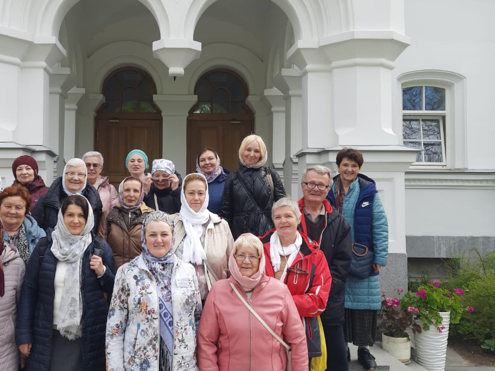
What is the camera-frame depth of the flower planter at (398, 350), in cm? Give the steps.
Edge pixels: (405, 335), (406, 363)
Physical span across the line of sight ≈ 28.8 cm
Apparent span = √((406 - 405)² + (363 - 335)²) = 28 px
Focal length ≈ 550 px
Depth = focal length × physical span / apparent span = 550 × 28.8 / 28 = 565.7 cm
